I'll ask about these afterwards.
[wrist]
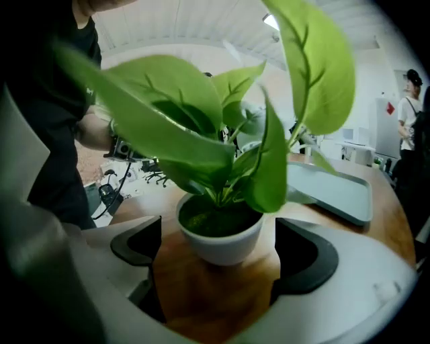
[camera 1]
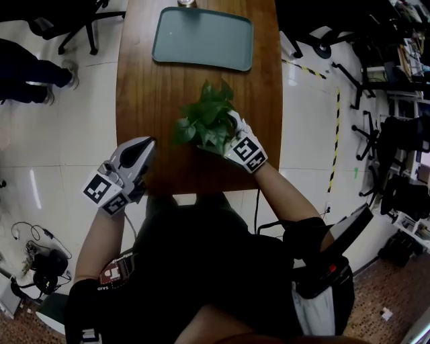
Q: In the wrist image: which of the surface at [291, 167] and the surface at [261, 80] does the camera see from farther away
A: the surface at [261, 80]
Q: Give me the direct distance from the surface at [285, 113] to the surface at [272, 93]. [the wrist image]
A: 0.85 m
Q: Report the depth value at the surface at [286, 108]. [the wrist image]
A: 2.35 m
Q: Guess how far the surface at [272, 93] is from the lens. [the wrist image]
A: 2.57 m
